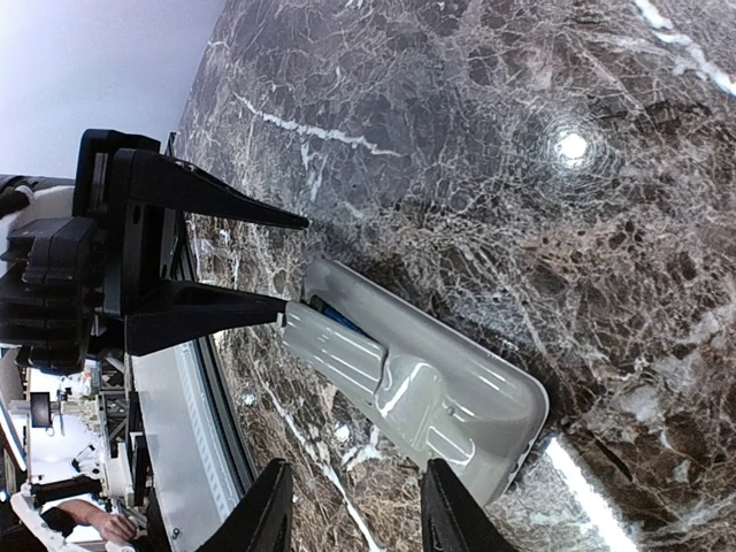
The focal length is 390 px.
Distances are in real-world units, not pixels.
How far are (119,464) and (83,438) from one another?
2507 mm

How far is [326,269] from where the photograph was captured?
0.177 metres

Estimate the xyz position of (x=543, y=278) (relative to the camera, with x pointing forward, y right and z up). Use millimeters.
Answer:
(116, 59, -1)

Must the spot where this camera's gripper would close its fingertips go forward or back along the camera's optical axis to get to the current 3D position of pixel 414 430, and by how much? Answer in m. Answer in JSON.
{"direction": "forward", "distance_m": 0.031}

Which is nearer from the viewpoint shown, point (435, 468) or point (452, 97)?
point (435, 468)

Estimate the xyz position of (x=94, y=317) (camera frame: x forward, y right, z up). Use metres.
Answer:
(0.144, -0.113, -0.018)

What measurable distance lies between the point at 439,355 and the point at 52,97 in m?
0.730

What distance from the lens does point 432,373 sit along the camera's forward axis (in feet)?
0.404

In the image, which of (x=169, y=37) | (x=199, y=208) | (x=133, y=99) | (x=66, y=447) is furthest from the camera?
(x=66, y=447)

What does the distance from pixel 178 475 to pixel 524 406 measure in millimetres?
521

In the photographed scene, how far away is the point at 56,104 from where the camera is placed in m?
0.494

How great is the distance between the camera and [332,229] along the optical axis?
20.8 centimetres

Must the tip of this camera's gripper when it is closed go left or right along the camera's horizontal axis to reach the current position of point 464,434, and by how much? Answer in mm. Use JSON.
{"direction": "right", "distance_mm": 32}

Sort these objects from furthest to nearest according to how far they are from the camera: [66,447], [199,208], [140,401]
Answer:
[66,447]
[140,401]
[199,208]

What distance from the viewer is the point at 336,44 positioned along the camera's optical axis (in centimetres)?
22.1

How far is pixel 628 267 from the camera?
94 mm

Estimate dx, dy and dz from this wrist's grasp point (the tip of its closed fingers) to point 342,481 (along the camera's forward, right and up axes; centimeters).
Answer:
(9.5, -0.8, -5.5)

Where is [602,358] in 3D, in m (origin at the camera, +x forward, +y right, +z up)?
(0.099, 0.072, -0.024)

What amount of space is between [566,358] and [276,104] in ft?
0.875

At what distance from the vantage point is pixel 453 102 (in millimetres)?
148

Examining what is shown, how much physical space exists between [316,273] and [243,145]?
0.663 feet

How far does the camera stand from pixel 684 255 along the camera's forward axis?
81 mm

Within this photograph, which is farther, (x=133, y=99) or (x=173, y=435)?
(x=133, y=99)

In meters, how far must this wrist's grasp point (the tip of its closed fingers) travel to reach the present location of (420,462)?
0.039

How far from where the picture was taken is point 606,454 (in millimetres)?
93

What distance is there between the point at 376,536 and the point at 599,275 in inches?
6.13

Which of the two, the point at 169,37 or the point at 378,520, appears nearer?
the point at 378,520
